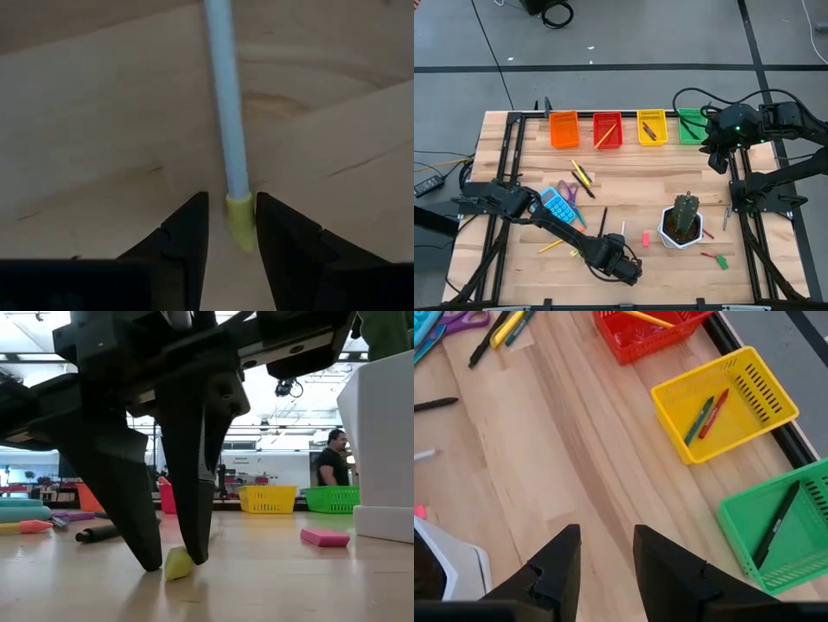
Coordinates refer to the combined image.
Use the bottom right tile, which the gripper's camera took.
need to line the fingers up with the yellow bin located at (725, 401), which way, left or right?
right
Is the dark pen located at (776, 524) leftward or rightward of the gripper?
right
In the tool frame, what's the up/down move from the current aim to the yellow bin located at (725, 401), in centimetres? Just the number. Count down as positive.
-1.2
